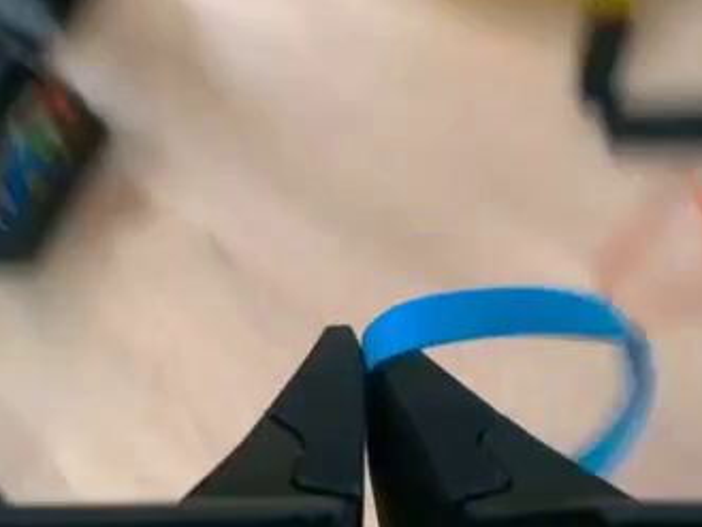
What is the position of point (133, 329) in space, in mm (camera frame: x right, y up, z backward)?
(-147, -44, -458)

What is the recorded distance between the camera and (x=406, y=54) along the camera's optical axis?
1.367ft

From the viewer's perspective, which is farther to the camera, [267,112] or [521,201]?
[267,112]

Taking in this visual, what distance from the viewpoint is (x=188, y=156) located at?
1.556 ft

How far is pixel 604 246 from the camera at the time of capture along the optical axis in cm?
34.1

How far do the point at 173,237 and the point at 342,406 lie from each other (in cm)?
40.3

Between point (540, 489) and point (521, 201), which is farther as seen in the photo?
point (521, 201)

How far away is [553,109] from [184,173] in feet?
0.804

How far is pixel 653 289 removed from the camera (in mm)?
327

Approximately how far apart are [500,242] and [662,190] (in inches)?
3.10

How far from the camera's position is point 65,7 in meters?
0.570

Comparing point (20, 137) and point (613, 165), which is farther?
point (20, 137)

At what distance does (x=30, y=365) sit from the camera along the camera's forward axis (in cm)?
49.3

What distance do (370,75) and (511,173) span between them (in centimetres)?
11.3

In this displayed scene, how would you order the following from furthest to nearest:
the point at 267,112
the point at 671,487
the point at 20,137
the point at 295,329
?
1. the point at 20,137
2. the point at 267,112
3. the point at 295,329
4. the point at 671,487

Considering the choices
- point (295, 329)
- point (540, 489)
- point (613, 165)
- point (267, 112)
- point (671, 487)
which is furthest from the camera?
point (267, 112)

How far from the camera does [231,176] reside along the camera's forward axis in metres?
0.453

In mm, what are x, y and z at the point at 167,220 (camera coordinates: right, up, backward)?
(-127, 29, -469)

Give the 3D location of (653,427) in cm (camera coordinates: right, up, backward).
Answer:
(13.2, -7.2, -31.4)

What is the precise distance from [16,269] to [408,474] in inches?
20.63

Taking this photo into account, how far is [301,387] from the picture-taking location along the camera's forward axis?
83 millimetres

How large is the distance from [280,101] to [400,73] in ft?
0.275

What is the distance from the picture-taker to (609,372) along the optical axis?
32.7 cm
